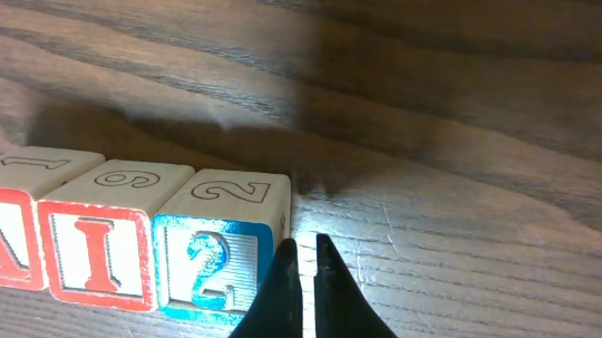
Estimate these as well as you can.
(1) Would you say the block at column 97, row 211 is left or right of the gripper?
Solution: left
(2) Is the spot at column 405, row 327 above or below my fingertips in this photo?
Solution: below
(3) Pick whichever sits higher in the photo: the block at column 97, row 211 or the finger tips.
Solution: the block at column 97, row 211
